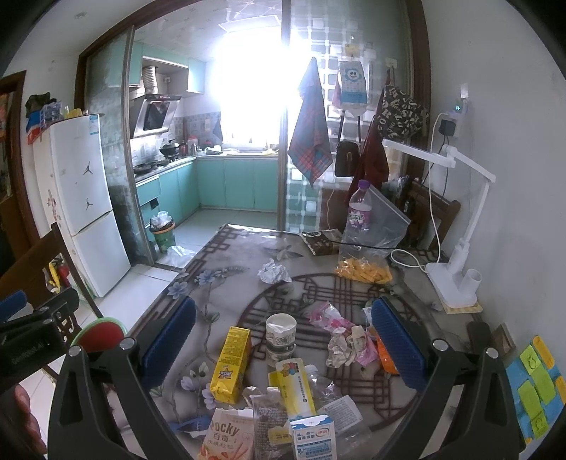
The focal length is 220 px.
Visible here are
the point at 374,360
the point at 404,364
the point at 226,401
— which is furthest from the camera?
the point at 374,360

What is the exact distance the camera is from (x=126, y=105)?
1108mm

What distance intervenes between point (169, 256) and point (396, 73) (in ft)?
7.45

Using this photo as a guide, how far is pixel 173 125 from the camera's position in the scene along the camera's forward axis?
266.9 centimetres

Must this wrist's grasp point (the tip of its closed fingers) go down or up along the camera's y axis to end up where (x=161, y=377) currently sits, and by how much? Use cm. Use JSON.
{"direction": "down", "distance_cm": 2.2}

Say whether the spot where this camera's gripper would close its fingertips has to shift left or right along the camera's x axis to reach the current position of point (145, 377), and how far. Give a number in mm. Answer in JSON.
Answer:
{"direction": "left", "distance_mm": 53}

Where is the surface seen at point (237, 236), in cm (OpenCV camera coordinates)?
(-16.9, -0.9, 78.2)

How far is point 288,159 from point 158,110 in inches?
84.18

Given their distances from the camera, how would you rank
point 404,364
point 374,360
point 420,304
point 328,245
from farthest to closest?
1. point 328,245
2. point 420,304
3. point 374,360
4. point 404,364

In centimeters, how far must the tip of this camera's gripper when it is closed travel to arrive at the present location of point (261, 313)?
37.3

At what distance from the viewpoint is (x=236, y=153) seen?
266.9 centimetres

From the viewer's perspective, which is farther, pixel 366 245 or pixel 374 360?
pixel 366 245

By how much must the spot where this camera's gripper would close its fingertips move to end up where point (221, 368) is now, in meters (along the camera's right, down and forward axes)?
(-0.099, 0.168, 0.161)

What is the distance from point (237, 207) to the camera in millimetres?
2940

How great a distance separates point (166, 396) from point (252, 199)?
271.1cm

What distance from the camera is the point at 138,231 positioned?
1649 mm

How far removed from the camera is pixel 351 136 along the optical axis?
3.307ft

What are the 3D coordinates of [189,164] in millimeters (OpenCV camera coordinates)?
(-1239, -975, 2535)

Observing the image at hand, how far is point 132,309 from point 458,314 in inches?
74.51

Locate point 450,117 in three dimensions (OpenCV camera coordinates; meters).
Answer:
(0.677, -0.492, 0.579)

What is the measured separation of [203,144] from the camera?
3016mm

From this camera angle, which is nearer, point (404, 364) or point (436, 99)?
point (404, 364)

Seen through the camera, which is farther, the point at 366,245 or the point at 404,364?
the point at 366,245

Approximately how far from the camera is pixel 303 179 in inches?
47.78

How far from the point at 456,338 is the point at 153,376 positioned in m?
0.59

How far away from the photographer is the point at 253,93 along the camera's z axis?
2.57 meters

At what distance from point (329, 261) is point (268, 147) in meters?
2.54
